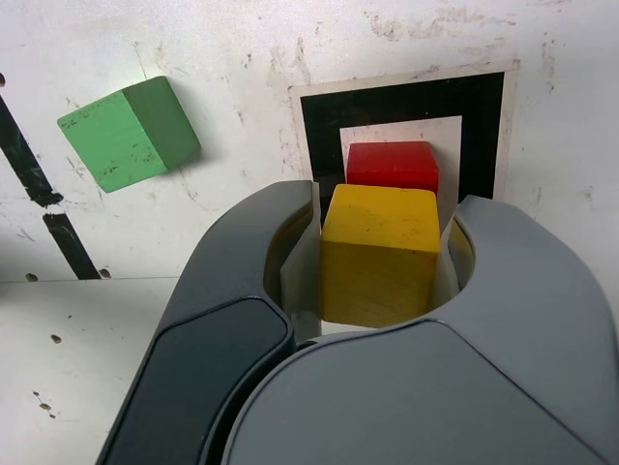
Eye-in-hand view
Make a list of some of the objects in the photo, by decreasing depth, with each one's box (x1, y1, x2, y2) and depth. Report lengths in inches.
green cube: [58, 77, 200, 193]; 6.7 in
red cube: [346, 141, 439, 195]; 6.6 in

